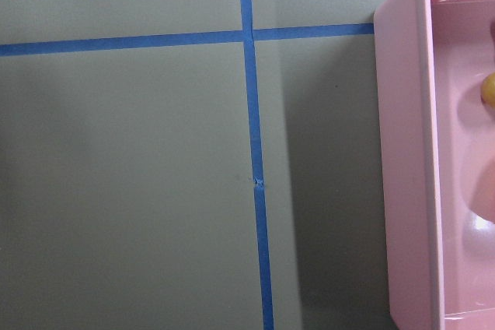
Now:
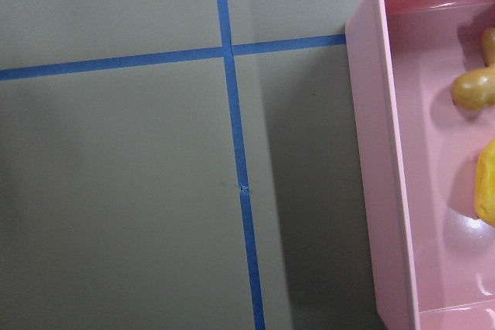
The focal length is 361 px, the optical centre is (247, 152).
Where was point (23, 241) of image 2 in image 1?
[22, 229]
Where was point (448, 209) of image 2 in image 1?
[469, 211]
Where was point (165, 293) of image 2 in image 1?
[171, 288]
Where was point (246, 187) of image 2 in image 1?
[261, 181]
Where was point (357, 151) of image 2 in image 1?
[378, 147]
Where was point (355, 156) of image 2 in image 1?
[376, 152]
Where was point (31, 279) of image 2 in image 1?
[29, 269]
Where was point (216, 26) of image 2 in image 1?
[237, 7]
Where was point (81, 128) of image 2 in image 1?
[88, 111]
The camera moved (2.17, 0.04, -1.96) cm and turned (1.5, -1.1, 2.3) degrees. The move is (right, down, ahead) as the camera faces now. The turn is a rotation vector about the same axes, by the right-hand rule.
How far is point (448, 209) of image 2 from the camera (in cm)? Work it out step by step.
In image 1: (469, 211)
Lens distortion: small
Without the rotation = (469, 211) rotated by (-1.5, 1.1, -2.3) degrees = (482, 212)
Parallax in x = 482 - 448 = 34 px
Pixels from centre = 482 - 247 = 235 px
Depth = (focal length · move right - pixels from centre · move ahead) / parallax = (361 · 2.17 - 235 · (-1.96)) / 34 = (783.37 - (-460.6)) / 34 = 1243.97 / 34 = 36.6 cm
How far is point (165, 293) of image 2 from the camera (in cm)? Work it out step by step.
In image 1: (171, 288)
Lens distortion: small
Without the rotation = (171, 288) rotated by (-1.5, 1.1, -2.3) degrees = (183, 301)
Parallax in x = 183 - 165 = 18 px
Pixels from centre = 183 - 247 = -64 px
Depth = (focal length · move right - pixels from centre · move ahead) / parallax = (361 · 2.17 - (-64) · (-1.96)) / 18 = (783.37 - 125.44) / 18 = 657.93 / 18 = 36.6 cm
